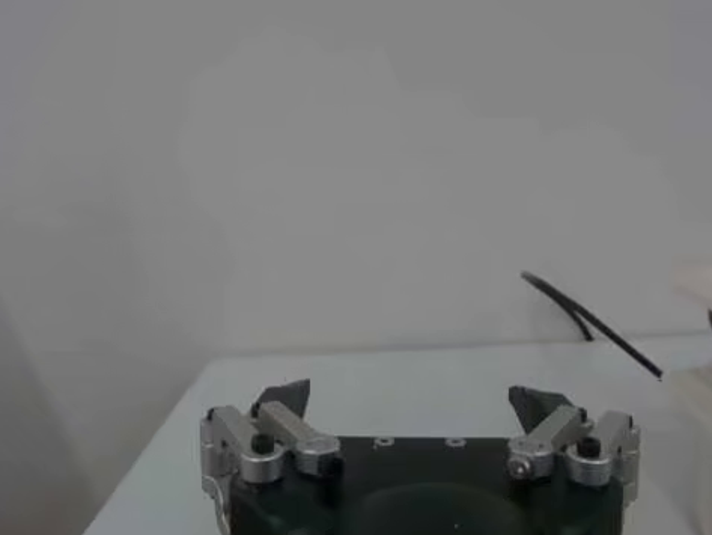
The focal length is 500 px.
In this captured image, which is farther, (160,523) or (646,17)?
(646,17)

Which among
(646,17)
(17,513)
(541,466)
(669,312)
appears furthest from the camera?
(17,513)

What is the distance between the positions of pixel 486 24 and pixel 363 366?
36.1 cm

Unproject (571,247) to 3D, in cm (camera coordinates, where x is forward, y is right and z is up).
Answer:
(52.0, 23.2, 2.1)

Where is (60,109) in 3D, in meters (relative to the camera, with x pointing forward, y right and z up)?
(0.492, -0.283, 0.152)

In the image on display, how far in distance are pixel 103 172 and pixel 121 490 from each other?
0.992 ft

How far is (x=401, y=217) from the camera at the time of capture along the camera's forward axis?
51.7 cm

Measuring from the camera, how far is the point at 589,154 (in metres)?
0.499

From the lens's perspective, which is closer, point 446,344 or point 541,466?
point 541,466

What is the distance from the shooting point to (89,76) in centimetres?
48.3

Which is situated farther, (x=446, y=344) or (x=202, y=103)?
(x=446, y=344)

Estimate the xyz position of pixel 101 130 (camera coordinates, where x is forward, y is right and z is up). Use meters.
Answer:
(0.498, -0.248, 0.134)

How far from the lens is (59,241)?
0.530 metres

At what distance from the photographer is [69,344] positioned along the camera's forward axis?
56.3 cm

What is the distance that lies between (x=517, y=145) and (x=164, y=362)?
0.449 metres

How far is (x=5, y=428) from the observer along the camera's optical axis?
594 mm

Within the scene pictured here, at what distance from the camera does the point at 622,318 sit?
1.783 ft

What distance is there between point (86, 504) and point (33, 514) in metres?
0.069

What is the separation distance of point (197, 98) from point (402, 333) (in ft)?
1.048

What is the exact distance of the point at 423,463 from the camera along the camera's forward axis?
0.151 meters

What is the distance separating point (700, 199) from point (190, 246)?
548 millimetres

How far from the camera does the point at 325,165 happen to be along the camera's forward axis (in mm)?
505

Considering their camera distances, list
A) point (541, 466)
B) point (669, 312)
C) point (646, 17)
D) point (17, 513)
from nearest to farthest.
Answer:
point (541, 466) < point (646, 17) < point (669, 312) < point (17, 513)
